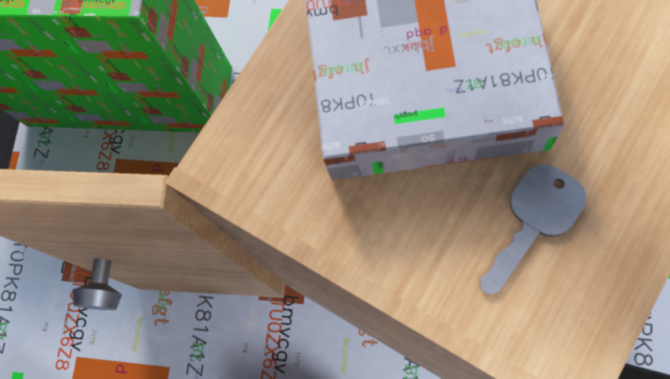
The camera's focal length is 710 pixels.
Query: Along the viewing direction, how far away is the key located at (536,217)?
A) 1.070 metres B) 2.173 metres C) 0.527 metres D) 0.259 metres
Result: D
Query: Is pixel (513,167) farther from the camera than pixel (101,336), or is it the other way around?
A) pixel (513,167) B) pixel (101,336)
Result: B
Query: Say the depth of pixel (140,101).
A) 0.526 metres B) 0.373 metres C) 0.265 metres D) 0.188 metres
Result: A
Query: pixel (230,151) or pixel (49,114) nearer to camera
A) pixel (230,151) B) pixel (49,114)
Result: A
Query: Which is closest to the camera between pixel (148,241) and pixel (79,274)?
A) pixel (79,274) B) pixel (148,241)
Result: B
